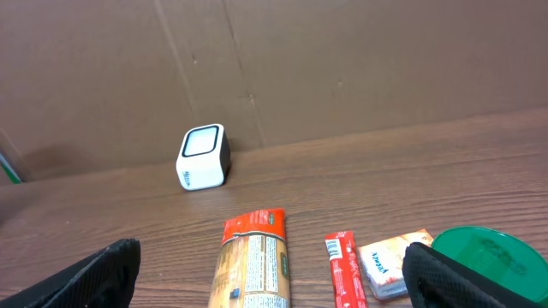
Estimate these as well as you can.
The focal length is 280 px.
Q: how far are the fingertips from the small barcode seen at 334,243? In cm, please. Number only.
25.3
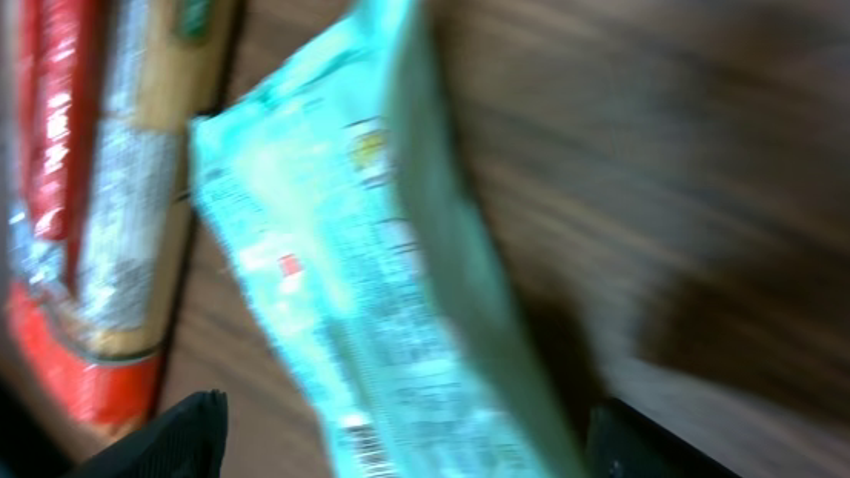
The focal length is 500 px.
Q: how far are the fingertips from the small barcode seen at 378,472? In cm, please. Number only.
4.4
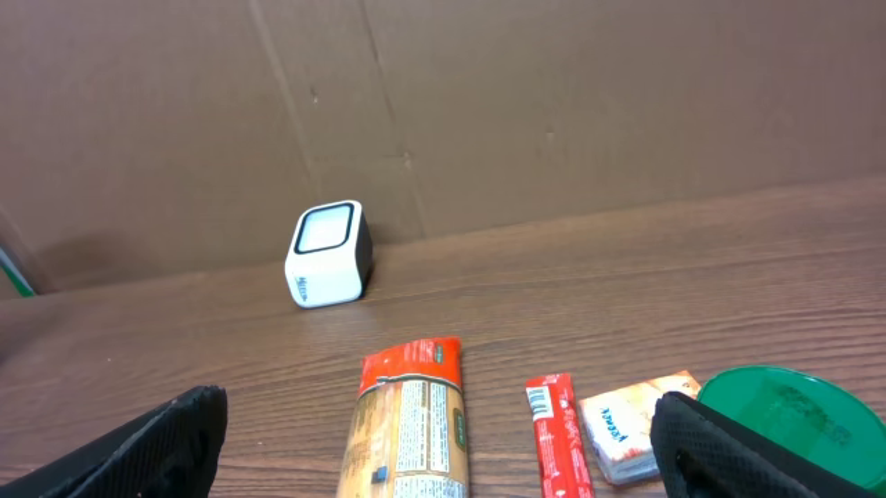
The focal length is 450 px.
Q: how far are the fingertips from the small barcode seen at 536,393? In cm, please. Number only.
25.4
